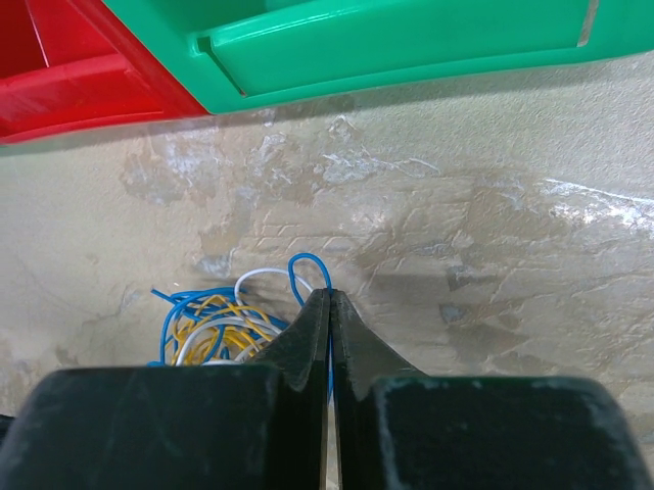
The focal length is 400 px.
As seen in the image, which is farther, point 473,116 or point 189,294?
point 189,294

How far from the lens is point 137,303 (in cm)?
22.4

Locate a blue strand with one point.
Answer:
(304, 255)

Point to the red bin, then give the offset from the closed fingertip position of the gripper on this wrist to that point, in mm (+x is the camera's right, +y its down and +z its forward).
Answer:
(72, 92), offset (-89, -72, -14)

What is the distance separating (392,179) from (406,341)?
6.8 cm

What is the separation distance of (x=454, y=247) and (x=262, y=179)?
0.269 ft

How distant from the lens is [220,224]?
0.18 metres

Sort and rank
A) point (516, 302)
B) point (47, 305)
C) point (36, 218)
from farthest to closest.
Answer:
point (47, 305), point (36, 218), point (516, 302)

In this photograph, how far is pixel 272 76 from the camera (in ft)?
0.37

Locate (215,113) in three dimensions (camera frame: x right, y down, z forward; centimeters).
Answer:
(-3.9, -4.4, 12.9)

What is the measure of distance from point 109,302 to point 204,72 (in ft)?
0.57

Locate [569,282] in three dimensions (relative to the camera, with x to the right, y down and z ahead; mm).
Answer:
(80, 11, 136)

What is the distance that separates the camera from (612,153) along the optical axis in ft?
0.39

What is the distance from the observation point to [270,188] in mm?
168

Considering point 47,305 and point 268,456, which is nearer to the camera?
point 268,456

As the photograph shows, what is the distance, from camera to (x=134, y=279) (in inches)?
8.59

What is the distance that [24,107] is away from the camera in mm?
149

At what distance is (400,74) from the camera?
4.12 inches

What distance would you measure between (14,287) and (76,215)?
0.10m

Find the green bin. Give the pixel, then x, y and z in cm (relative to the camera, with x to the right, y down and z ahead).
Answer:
[409, 41], at (1.8, -5.0, 9.5)
